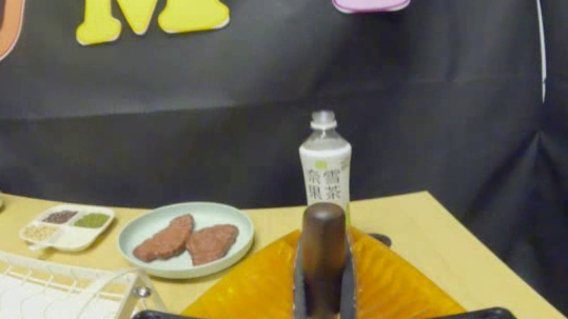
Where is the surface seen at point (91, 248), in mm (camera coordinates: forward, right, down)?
(459, -307, 178)

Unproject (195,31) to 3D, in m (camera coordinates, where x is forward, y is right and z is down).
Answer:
(0.585, -0.175, -0.270)

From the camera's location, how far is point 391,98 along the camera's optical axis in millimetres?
635

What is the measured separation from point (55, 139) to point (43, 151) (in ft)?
0.185

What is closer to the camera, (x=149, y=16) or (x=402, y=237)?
(x=402, y=237)

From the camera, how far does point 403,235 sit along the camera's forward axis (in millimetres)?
438

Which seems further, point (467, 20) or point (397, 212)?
point (467, 20)

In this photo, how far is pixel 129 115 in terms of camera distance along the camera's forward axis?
0.632 m

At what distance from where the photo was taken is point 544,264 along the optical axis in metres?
0.655

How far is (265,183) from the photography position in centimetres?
68.7

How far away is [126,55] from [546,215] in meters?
1.047

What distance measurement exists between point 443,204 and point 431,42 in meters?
0.416

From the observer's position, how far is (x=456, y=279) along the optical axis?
31.9cm

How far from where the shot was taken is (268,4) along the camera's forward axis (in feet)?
1.868

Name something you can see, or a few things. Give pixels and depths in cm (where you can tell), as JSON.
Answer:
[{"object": "small white tray", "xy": [69, 227], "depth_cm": 50.8}, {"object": "white wire dish rack", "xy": [10, 312]}, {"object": "clear bottle", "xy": [326, 164]}, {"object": "table", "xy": [484, 280], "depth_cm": 30.1}, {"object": "plate", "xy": [188, 257], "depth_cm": 44.2}, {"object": "pale green dish", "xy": [136, 238], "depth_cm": 48.3}]

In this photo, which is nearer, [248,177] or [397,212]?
[397,212]

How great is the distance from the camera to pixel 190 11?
0.570m

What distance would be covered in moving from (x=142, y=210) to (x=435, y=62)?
675mm
